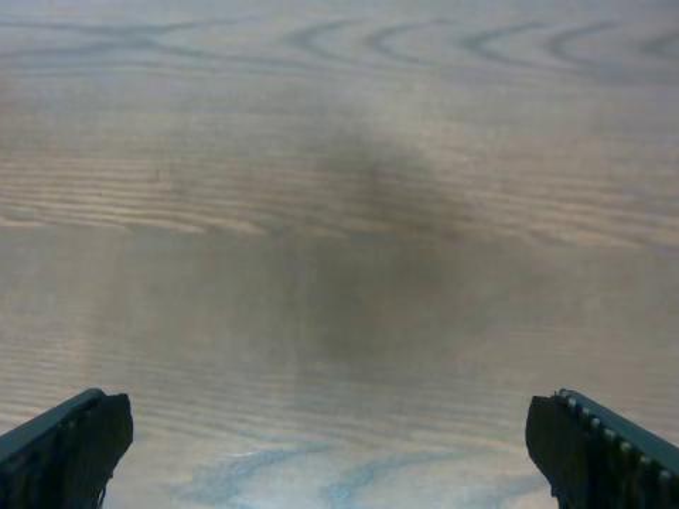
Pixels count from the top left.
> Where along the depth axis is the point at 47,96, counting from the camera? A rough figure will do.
51 centimetres or so.
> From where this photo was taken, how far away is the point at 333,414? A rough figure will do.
It's 37 centimetres away.
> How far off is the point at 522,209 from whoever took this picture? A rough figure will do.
About 44 centimetres from the camera.
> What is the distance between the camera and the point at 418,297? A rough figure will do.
Maybe 40 centimetres.
